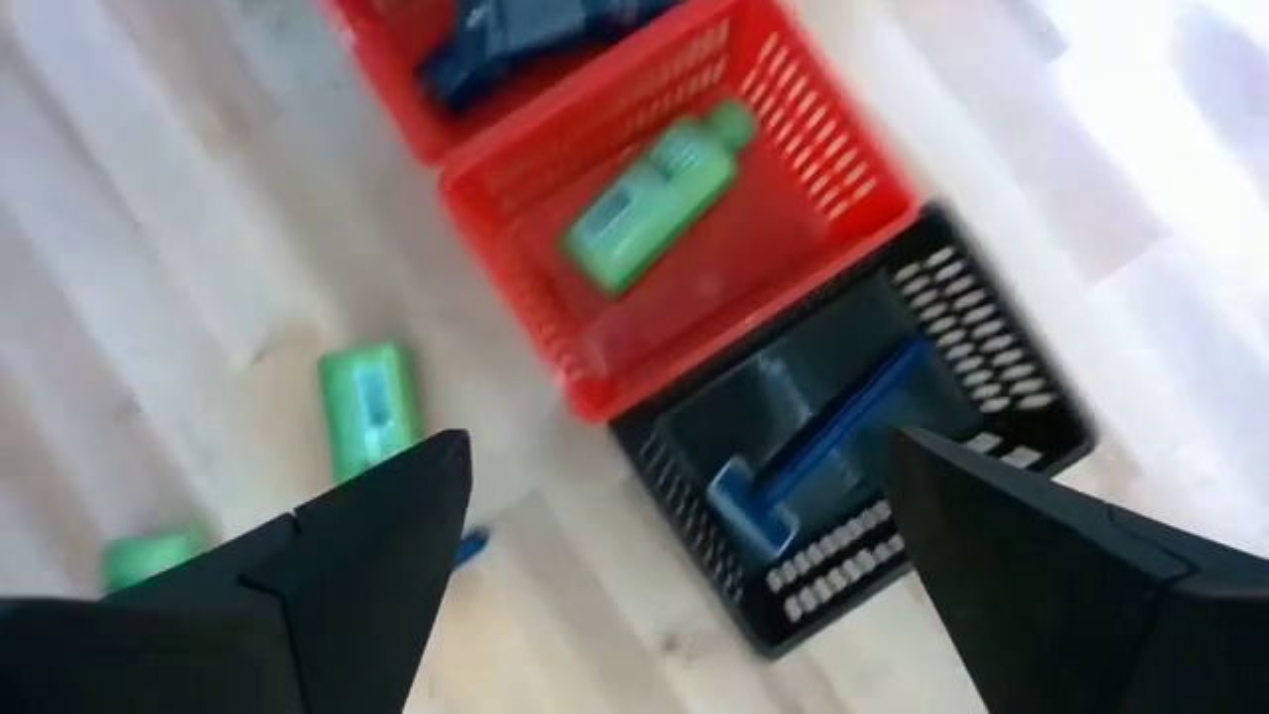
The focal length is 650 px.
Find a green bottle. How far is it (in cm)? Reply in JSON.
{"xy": [671, 185], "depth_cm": 27.3}
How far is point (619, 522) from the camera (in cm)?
29.6
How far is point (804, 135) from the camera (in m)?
0.276
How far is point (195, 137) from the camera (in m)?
0.307
